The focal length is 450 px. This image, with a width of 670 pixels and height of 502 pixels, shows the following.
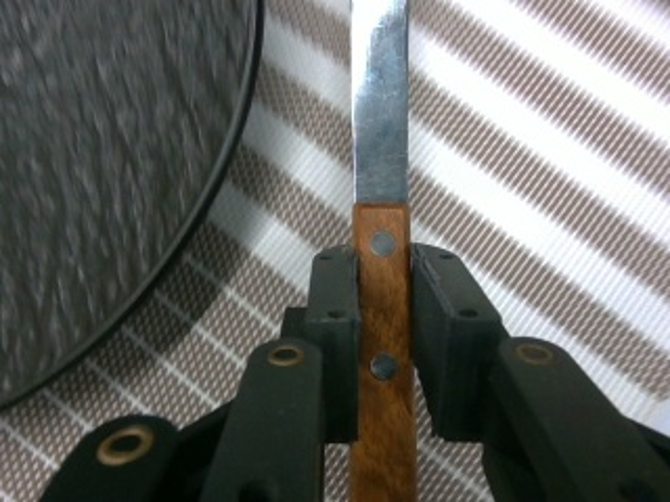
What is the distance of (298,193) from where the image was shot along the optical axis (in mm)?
124

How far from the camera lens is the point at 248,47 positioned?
0.108 metres

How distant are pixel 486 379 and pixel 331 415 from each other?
0.026 m

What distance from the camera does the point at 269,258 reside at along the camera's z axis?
0.122 metres

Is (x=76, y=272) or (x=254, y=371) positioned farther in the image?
(x=76, y=272)

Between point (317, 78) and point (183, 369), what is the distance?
3.44 inches

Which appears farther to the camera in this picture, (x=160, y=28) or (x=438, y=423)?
(x=160, y=28)

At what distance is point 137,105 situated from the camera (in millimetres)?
120

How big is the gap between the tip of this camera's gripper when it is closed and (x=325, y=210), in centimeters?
2.5

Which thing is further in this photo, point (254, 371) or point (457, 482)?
point (457, 482)

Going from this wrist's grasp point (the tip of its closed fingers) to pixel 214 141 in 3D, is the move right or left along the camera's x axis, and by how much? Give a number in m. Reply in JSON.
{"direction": "left", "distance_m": 0.041}

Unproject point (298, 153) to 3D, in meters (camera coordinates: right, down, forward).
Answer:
(-0.010, -0.027, 0.125)

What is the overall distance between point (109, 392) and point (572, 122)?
14.4cm

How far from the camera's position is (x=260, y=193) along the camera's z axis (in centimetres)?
12.5

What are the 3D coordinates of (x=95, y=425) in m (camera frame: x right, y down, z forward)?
(-0.063, 0.046, 0.120)

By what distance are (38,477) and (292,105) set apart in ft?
0.394

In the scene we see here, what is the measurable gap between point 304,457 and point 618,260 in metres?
0.104

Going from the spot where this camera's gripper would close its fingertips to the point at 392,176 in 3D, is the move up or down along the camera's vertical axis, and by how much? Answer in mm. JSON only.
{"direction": "up", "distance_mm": 22}

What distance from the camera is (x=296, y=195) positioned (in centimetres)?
12.4

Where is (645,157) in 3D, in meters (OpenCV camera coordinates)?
(0.083, -0.025, 0.119)

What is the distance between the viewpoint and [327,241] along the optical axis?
12.2cm

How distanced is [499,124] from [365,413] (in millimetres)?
84

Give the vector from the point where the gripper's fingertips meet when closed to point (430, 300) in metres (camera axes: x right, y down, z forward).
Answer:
(0.004, 0.002, -0.032)

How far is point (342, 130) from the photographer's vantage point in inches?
4.91

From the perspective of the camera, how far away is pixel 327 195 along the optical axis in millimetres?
123
